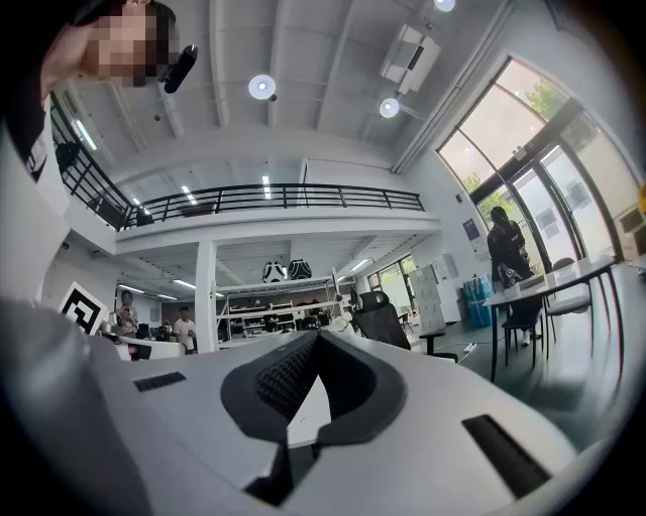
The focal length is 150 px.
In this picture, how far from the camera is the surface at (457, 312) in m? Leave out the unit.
2.69
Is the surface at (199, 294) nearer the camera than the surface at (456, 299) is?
Yes
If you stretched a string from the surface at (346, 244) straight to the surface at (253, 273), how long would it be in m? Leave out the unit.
3.17
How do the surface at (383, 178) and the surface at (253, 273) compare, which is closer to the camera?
surface at (383, 178)
